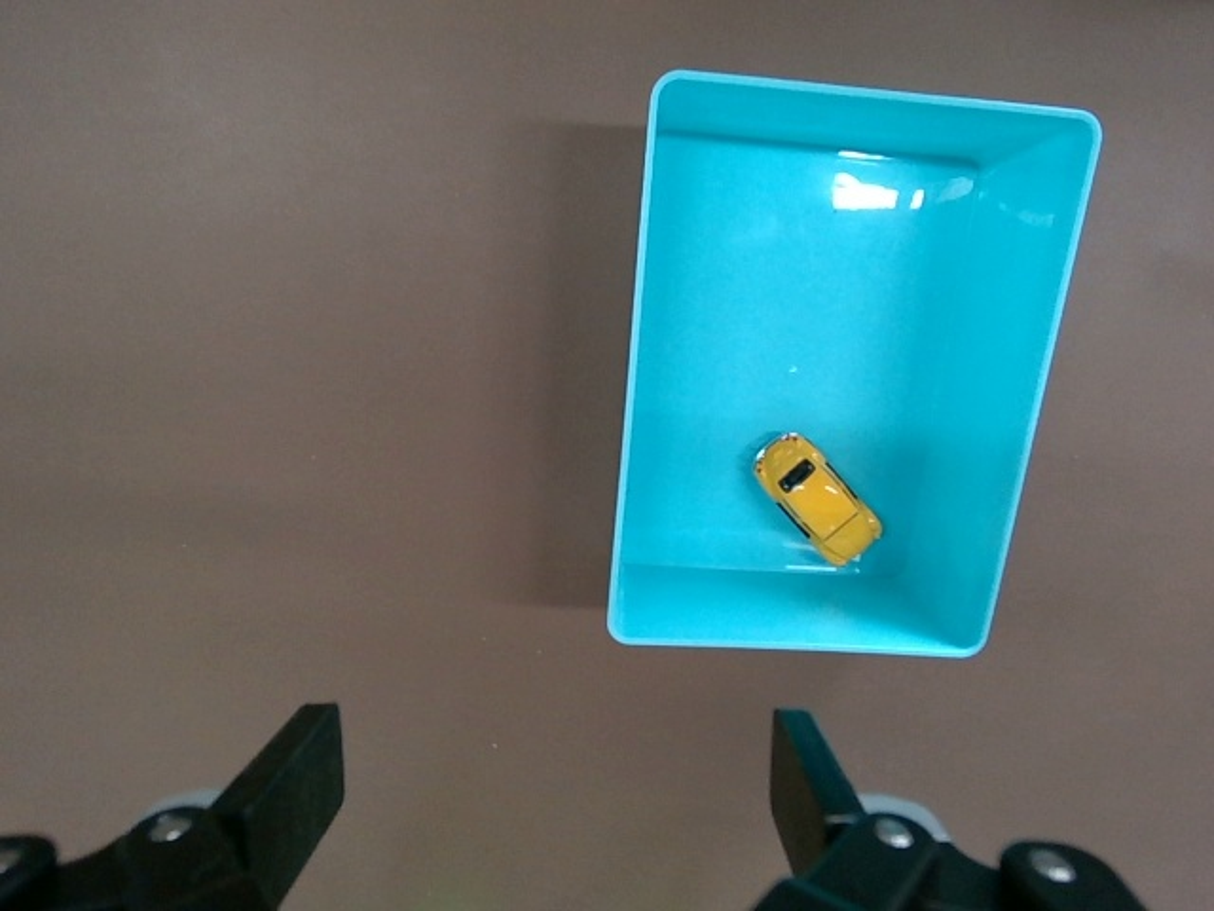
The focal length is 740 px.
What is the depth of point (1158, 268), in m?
0.509
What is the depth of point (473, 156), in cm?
47.0
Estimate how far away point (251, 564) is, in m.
0.530
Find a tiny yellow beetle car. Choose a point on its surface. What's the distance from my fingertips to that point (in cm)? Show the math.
Where the fingertips would meet: pixel (563, 725), depth ≈ 16.4 cm
Tiny yellow beetle car: pixel (793, 473), depth ≈ 50.1 cm
Ahead = object depth - fingertip depth = 50.1 - 16.4 = 33.7 cm
Right of the fingertips ≈ 13.5 cm
Down from the fingertips ≈ -5.0 cm
Distance = √(ahead² + right² + down²) = √(33.7² + 13.5² + (-5.0)²) = 36.6 cm
